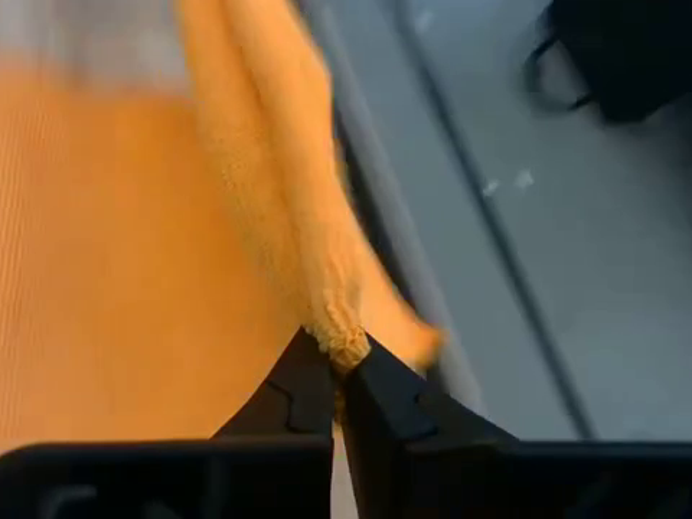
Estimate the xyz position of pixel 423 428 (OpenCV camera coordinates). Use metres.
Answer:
(0.010, 0.022, 0.062)

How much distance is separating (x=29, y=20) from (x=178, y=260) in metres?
0.204

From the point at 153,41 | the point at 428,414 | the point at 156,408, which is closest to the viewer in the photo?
the point at 428,414

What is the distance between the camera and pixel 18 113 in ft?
0.845

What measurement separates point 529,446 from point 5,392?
0.258 m

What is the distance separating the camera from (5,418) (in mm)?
209

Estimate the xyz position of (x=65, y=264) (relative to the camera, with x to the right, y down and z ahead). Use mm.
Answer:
(-155, 3, 243)

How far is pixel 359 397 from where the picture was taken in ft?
0.263

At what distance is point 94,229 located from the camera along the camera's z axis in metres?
0.255

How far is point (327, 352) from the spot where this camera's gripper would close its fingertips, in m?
0.021

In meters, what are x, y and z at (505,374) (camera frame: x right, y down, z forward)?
(0.383, 0.279, 1.175)

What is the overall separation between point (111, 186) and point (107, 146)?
28mm

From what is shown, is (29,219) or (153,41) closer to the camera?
(29,219)

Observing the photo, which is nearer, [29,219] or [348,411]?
[348,411]

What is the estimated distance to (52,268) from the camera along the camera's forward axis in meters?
0.240

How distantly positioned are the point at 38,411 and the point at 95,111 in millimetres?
180

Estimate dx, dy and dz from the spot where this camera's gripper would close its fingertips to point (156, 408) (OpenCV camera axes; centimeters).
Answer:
(-10.0, 6.0, 12.8)

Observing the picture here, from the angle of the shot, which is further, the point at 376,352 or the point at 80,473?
the point at 376,352

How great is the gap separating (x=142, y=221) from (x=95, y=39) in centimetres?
15.2

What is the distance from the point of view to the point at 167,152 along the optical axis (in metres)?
0.287

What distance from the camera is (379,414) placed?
70mm

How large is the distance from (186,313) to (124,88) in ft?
0.522

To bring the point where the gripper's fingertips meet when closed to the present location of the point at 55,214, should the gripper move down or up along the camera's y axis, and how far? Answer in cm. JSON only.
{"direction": "up", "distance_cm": 4.5}

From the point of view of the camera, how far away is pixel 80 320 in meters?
0.237

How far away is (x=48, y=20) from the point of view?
303 millimetres

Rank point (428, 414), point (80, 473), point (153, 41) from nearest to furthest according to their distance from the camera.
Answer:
point (80, 473) → point (428, 414) → point (153, 41)

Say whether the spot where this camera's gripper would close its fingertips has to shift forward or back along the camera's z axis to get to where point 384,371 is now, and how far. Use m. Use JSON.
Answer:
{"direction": "back", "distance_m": 0.028}
